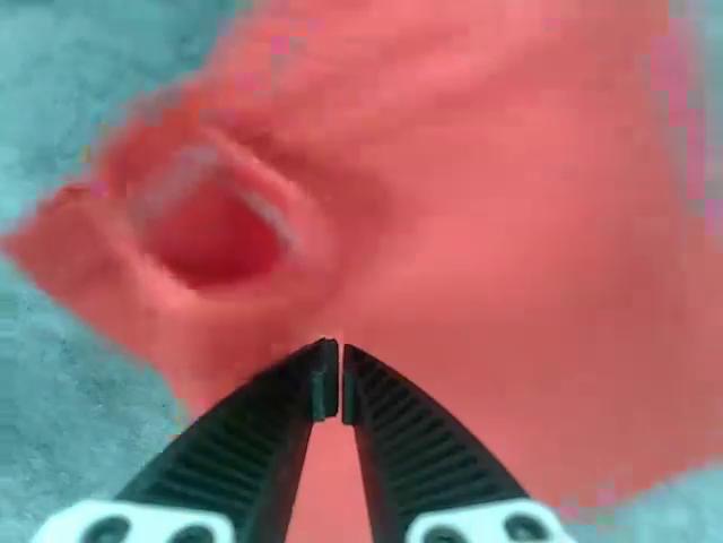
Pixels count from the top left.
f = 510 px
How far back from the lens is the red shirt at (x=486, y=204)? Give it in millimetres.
144 millimetres
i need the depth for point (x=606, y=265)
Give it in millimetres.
153 millimetres
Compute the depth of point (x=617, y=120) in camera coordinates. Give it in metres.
0.134 metres
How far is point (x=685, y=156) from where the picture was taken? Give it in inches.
5.4 inches
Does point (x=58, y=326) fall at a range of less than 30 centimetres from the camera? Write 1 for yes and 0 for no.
1
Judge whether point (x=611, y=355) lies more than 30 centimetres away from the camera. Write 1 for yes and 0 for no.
0
